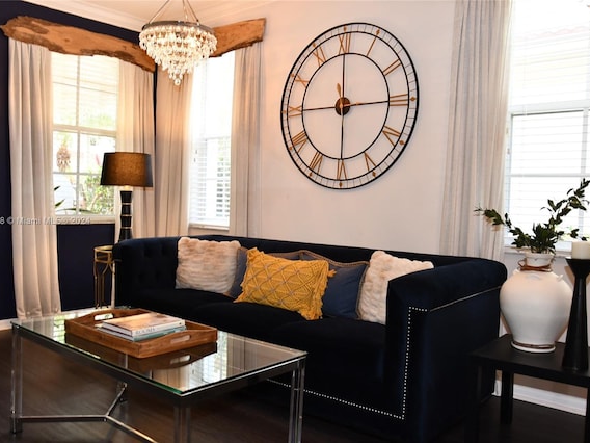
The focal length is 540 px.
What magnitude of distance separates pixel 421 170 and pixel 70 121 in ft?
10.8

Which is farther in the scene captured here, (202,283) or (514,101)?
(202,283)

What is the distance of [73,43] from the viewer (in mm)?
4895

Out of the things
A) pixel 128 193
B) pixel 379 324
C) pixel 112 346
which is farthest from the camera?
pixel 128 193

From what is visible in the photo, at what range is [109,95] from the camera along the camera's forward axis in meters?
5.26

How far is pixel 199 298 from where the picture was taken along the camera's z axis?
3.66m

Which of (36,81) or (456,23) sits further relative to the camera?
(36,81)

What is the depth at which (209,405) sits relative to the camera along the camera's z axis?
9.94 ft

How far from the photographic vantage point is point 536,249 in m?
2.58

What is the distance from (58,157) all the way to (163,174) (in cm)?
99

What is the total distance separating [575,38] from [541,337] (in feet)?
5.88

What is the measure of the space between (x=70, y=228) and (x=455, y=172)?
139 inches

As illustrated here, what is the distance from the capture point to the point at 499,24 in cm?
329

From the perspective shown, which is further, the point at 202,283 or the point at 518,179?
the point at 202,283

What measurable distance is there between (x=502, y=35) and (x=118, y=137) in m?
3.63

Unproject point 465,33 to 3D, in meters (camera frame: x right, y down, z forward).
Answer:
(1.08, -1.19, 3.42)

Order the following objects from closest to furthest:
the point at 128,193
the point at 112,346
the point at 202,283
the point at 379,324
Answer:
the point at 112,346 < the point at 379,324 < the point at 202,283 < the point at 128,193

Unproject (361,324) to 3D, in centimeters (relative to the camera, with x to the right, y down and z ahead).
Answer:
(37, 57, 299)

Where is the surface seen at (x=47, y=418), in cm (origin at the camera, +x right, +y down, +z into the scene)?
(-126, 100, 273)

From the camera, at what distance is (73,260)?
199 inches

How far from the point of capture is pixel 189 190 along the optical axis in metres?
5.33

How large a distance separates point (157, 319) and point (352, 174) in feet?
6.58

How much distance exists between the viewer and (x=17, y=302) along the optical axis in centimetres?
454
